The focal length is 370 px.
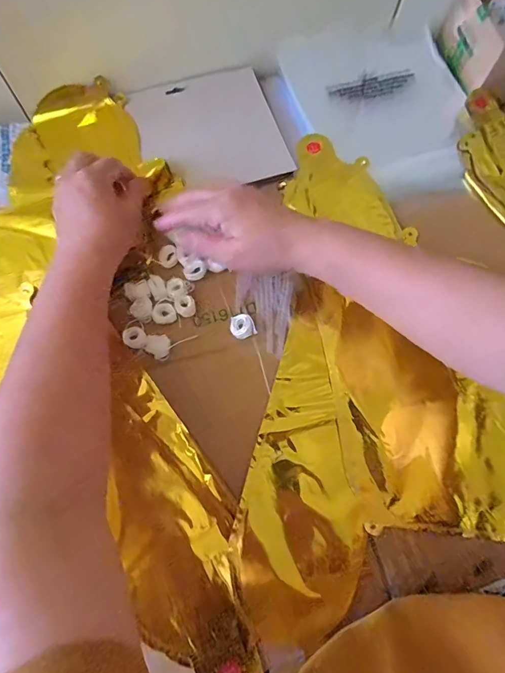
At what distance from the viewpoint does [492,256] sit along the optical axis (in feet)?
1.44

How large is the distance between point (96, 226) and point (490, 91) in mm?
484

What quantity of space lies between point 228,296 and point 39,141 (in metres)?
0.29

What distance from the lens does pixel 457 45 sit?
47.3 cm

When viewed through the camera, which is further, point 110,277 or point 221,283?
point 221,283

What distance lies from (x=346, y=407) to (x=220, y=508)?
143 mm

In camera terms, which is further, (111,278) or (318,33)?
(318,33)

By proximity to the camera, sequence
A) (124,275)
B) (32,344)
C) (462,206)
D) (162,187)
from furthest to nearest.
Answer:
(462,206) > (162,187) > (124,275) > (32,344)

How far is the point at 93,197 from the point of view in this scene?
0.33 m

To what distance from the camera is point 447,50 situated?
0.50 meters

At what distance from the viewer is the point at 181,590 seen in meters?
0.29

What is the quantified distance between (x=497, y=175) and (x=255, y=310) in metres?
0.33

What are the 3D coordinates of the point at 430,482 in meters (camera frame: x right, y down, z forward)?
(0.162, 0.133, 0.339)

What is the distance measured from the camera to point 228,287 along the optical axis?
374 mm

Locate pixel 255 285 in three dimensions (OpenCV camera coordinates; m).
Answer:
(0.003, -0.052, 0.375)

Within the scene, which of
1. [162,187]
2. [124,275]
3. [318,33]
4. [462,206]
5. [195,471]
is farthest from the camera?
[318,33]

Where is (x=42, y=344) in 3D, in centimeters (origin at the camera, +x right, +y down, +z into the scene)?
(-15.3, 0.5, 27.1)

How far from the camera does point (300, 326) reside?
0.36m

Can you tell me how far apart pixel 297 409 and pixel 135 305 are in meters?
0.18

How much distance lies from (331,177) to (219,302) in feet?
0.63

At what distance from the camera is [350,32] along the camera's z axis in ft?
1.70

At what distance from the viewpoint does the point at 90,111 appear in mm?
438

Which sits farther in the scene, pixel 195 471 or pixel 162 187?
pixel 162 187
